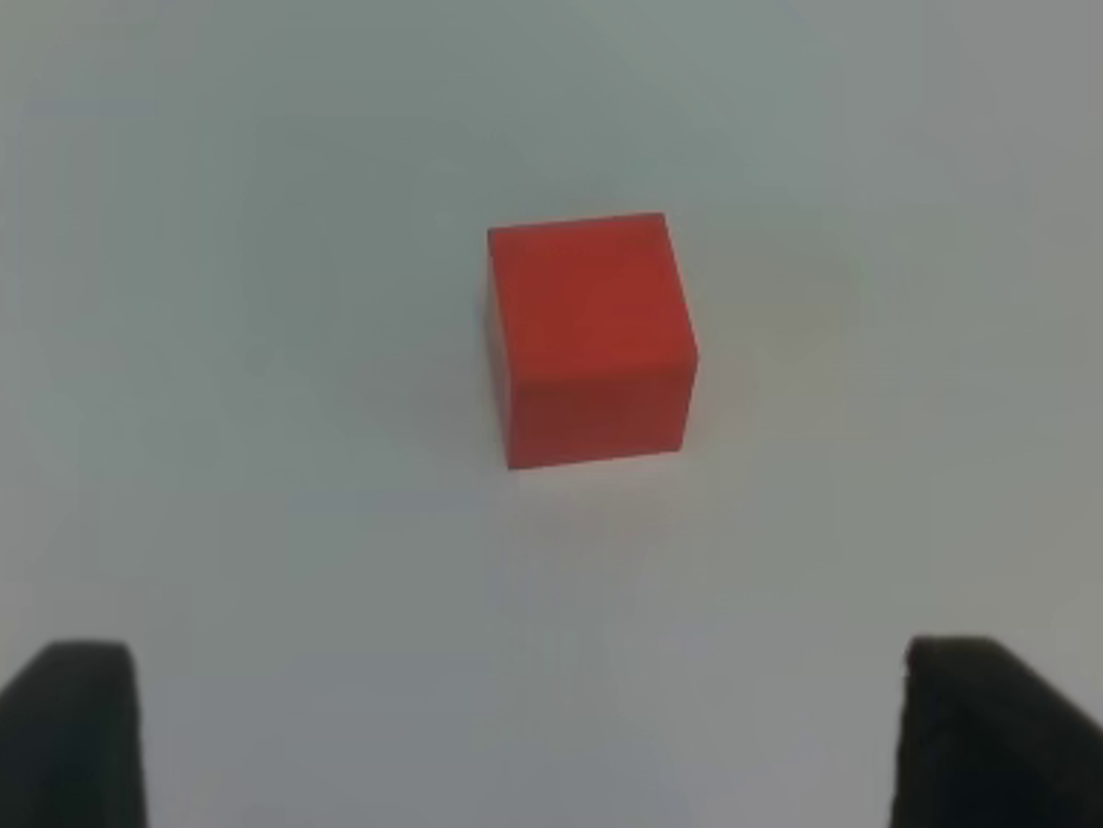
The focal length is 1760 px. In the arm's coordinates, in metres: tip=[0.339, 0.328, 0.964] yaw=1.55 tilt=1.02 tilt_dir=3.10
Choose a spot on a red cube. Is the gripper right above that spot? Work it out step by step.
Red cube: at (590, 336)
Where the gripper would land: below the image
Offset right in the image: about 0.024 m
Offset up in the image: about 0.145 m
Image right, in the arm's axes = (cos(yaw), sin(yaw)) = (cos(1.55), sin(1.55)) = (0.021, 1.000)
Image up, in the arm's axes = (-sin(yaw), cos(yaw)) = (-1.000, 0.021)
Move = offset right * image right + offset up * image up = 0.024 * (0.021, 1.000) + 0.145 * (-1.000, 0.021) = (-0.144, 0.027) m
Goal = tip + move = (0.339, 0.328) + (-0.144, 0.027) = (0.195, 0.355) m
Length of the move = sqrt((-0.144)^2 + 0.027^2) = 0.147 m
Lined up (within 0.02 m)? 0.147 >= 0.02, so no
